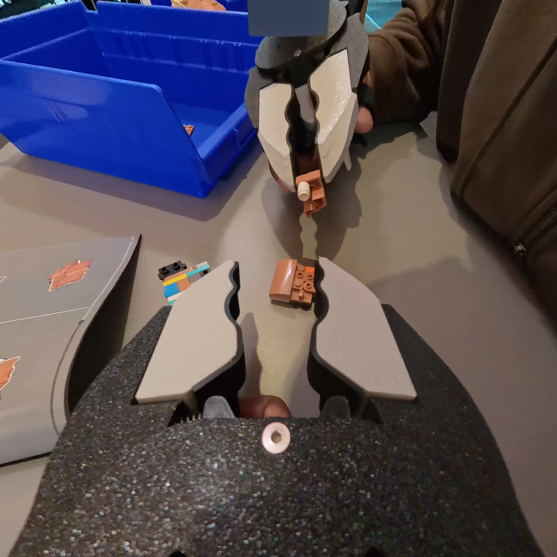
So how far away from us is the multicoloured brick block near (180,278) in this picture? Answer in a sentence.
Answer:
From the viewpoint of this photo, the multicoloured brick block near (180,278) is 0.157 m away.
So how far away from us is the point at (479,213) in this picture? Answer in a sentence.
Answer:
From the viewpoint of this photo, the point at (479,213) is 0.221 m away.
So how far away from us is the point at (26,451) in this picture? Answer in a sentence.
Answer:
From the viewpoint of this photo, the point at (26,451) is 0.117 m away.
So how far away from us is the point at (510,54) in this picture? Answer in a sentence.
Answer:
From the viewpoint of this photo, the point at (510,54) is 0.164 m away.
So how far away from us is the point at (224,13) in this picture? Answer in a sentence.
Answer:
From the viewpoint of this photo, the point at (224,13) is 0.272 m away.
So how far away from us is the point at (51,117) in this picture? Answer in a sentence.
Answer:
From the viewpoint of this photo, the point at (51,117) is 0.221 m away.
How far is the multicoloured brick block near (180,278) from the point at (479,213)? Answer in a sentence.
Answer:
As the crow flies, the multicoloured brick block near (180,278) to the point at (479,213) is 0.271 m.
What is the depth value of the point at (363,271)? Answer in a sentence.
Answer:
Seen from the camera, the point at (363,271) lies at a depth of 0.199 m.
